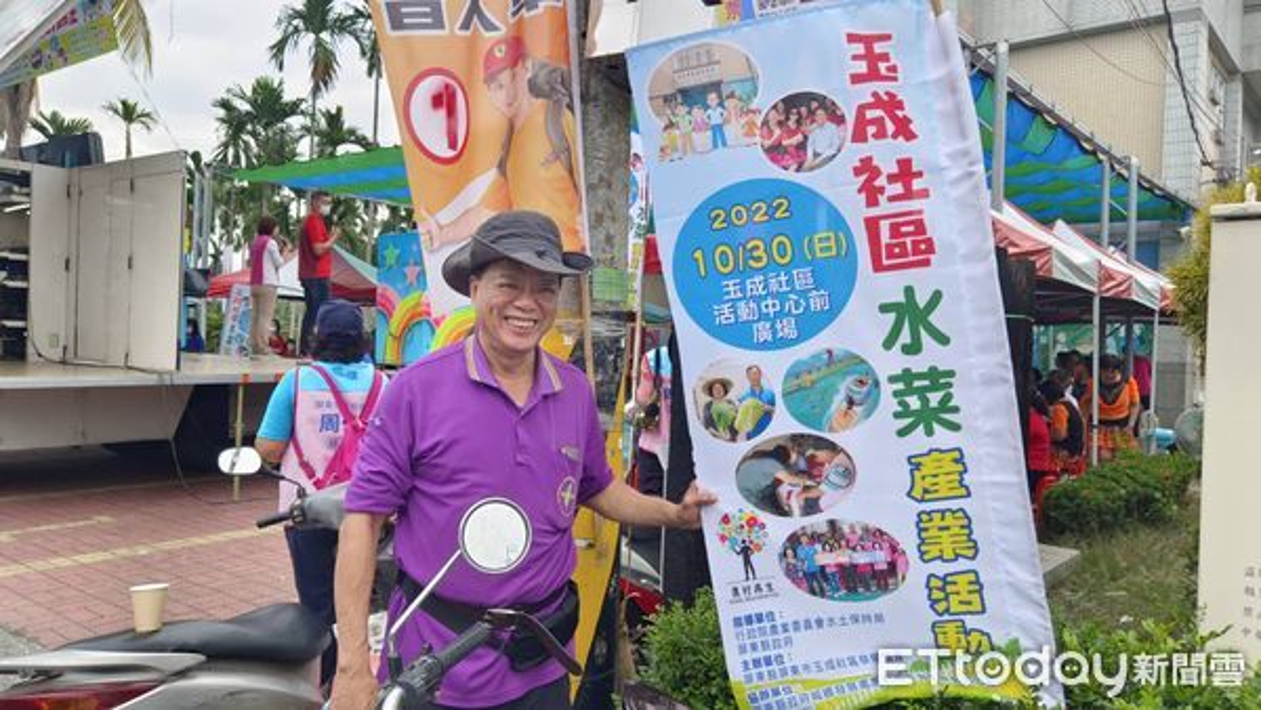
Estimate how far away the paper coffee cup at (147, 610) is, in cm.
244.3
